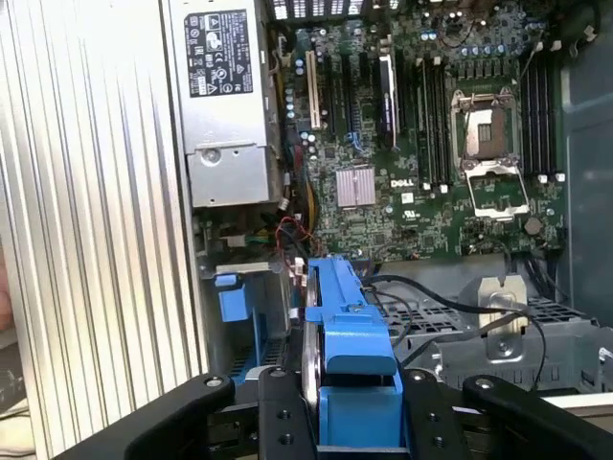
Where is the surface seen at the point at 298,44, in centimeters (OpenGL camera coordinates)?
(-0.9, 22.3, -44.1)

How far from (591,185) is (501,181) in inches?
3.52

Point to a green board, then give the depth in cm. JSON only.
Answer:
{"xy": [431, 144], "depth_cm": 44.6}

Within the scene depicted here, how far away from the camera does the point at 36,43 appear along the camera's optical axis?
0.462 m

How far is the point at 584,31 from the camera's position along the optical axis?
401 millimetres

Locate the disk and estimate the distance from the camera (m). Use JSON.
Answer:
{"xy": [345, 326], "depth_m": 0.110}

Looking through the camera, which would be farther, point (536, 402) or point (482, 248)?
point (482, 248)

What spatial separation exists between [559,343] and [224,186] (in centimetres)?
36.4

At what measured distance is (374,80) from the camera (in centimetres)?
44.5

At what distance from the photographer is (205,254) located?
1.077 ft

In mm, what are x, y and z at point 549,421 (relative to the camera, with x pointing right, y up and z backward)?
(58, -45, -90)

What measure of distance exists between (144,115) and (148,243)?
0.161m

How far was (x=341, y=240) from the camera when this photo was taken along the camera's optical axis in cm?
46.2

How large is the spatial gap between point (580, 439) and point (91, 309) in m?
0.540

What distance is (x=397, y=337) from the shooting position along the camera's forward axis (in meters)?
0.387

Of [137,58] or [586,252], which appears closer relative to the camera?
[586,252]

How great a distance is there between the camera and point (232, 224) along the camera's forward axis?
378 millimetres

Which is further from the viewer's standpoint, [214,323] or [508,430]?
[214,323]

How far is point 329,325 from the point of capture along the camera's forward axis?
111 millimetres
